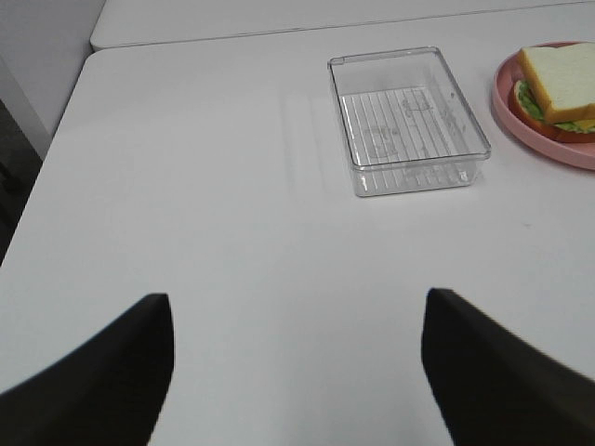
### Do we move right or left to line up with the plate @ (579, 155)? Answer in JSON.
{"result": "right"}

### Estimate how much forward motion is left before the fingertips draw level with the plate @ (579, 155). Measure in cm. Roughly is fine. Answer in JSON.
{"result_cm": 34}

